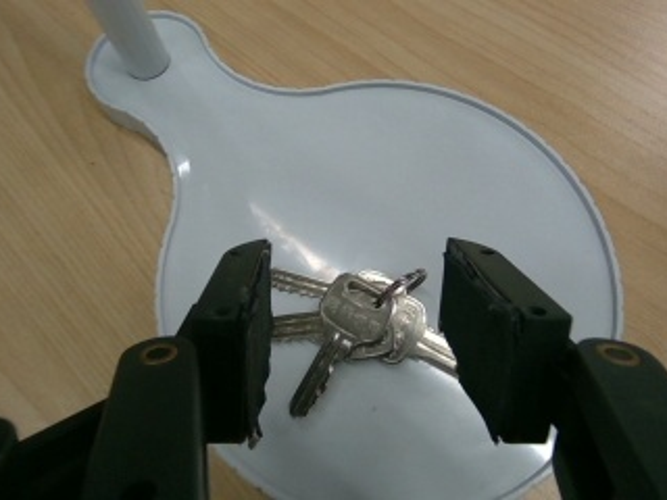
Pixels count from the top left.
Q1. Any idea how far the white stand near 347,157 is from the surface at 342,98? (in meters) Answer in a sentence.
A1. Going straight from the white stand near 347,157 to the surface at 342,98 covers 0.028 meters.

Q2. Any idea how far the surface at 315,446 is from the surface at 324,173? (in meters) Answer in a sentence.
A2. Going straight from the surface at 315,446 to the surface at 324,173 covers 0.103 meters.

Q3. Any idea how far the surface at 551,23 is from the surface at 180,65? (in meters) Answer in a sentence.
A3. Going straight from the surface at 551,23 to the surface at 180,65 covers 0.176 meters.

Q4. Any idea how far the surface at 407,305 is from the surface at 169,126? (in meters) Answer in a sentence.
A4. Going straight from the surface at 407,305 to the surface at 169,126 covers 0.126 meters.

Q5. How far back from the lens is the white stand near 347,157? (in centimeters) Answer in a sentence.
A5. The white stand near 347,157 lies at roughly 18.7 centimeters from the camera.

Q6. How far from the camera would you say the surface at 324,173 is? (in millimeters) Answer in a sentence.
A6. The surface at 324,173 is at a depth of 185 millimeters.

